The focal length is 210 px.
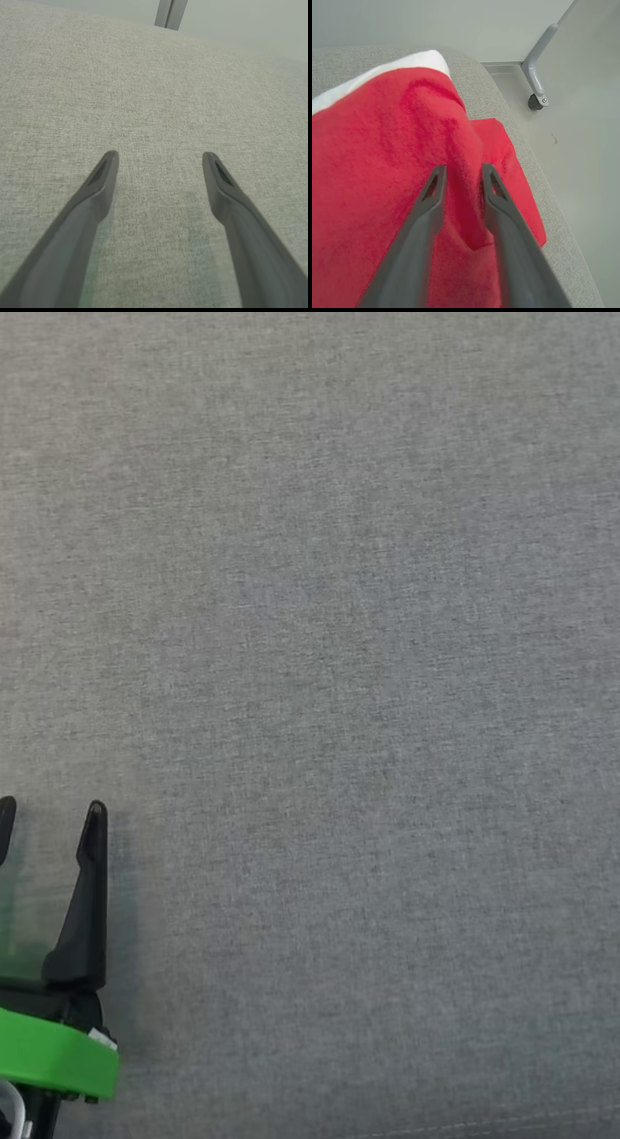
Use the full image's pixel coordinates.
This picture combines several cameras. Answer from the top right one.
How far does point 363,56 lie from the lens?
9.90 inches

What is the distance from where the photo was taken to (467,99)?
0.28 m

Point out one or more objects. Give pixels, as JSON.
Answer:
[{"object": "red garment", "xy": [331, 179]}]

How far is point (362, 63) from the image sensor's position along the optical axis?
9.67 inches

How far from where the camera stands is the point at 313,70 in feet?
0.71
